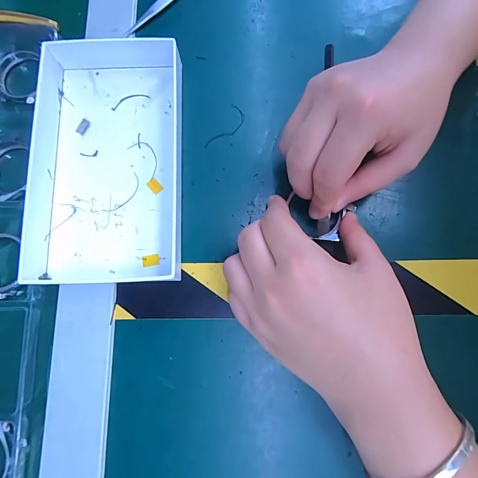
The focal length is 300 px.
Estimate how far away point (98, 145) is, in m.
0.205
